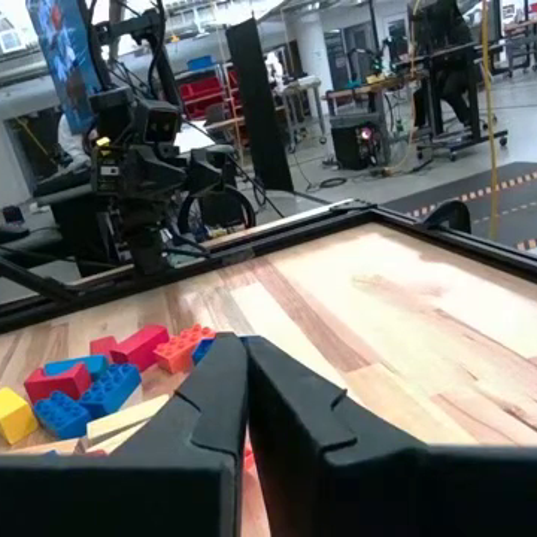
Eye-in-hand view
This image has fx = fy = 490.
If the image were flipped only top to bottom, which side of the yellow block at (8, 409) would the red block at (134, 349) be on, left or right? right
In the camera's view, which direction should the gripper travel to reach the red block at (134, 349), left or right? left
